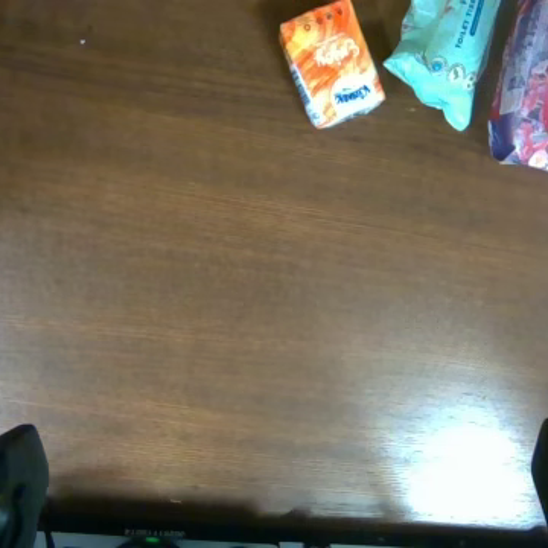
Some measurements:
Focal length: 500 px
[request] What is the forward (approach-axis) distance from the jaw tips to the orange box at (x=324, y=44)?
[1] 59 cm
[2] 31 cm
[reply] 2
[request] Sideways move to line up with the orange box at (x=324, y=44), please.
[1] right 2 cm
[2] left 2 cm
[reply] 1
[request] Gripper-frame vertical error to the mint-green packet at (x=439, y=58)?
[1] up 6 cm
[2] down 6 cm
[reply] 1
[request] My hand camera: how far up or down to the orange box at (x=324, y=44) from my aim?
[1] up 7 cm
[2] down 7 cm
[reply] 1
